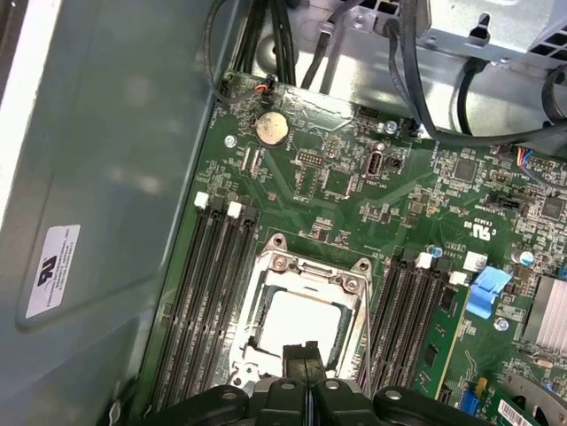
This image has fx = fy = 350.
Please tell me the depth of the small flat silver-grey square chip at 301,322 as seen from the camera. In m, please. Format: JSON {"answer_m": 0.214}
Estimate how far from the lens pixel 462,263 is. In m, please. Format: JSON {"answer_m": 0.218}
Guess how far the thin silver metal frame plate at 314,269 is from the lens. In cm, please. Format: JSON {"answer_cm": 21.6}
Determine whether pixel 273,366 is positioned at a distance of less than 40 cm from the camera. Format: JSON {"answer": true}
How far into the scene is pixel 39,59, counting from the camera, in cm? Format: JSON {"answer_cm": 7.4}
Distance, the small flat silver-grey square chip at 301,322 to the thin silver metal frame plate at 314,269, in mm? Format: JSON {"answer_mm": 33}
